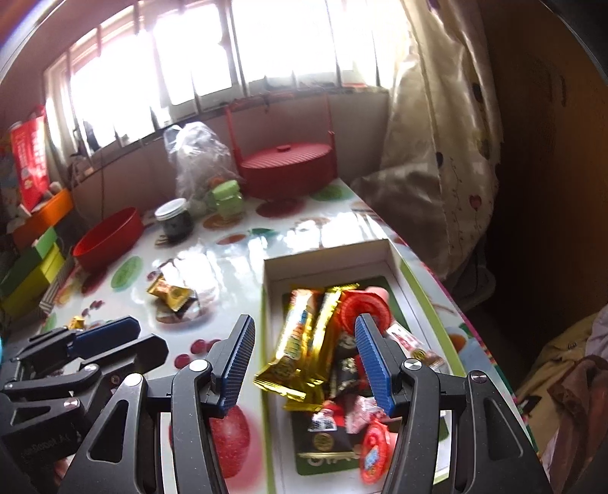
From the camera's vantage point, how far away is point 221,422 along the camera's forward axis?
156mm

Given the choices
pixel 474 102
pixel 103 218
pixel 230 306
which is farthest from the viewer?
pixel 103 218

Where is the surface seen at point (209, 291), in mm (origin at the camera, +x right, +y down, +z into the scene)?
(-121, 43, 285)

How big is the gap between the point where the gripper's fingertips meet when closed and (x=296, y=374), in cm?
5.3

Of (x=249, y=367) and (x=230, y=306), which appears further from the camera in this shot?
(x=230, y=306)

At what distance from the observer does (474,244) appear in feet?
1.586

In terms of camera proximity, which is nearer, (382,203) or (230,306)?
(230,306)

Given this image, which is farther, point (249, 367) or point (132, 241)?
point (132, 241)

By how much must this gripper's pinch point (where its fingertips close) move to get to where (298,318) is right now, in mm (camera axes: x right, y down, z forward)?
(-5, 16, 70)

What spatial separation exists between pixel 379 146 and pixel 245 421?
0.774 m

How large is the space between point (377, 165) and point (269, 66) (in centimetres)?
47.7

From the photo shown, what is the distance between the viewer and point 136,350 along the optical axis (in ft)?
0.303

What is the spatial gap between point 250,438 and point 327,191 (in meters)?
0.441

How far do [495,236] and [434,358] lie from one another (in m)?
0.698

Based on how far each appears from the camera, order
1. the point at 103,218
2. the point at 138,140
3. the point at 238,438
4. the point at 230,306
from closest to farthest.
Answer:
the point at 238,438
the point at 230,306
the point at 138,140
the point at 103,218

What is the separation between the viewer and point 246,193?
0.512m

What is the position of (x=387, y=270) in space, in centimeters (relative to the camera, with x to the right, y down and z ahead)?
(9.8, 1.4, 26.2)

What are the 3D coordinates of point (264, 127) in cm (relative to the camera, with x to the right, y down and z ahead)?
(-10.7, -36.0, 56.8)

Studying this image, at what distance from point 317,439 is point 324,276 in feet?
0.586

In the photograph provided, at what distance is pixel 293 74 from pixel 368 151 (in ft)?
1.098

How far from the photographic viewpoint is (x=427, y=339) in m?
0.183

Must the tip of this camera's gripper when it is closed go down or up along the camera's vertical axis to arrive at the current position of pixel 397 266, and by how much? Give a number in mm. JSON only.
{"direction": "up", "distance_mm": 28}

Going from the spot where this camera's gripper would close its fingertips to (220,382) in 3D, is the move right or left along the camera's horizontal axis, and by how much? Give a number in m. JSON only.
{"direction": "left", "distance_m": 0.030}

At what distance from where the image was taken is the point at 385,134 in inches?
24.39

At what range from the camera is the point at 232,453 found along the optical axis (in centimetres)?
13.3

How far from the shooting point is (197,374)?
0.070 m

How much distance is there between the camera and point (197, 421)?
1.95 inches
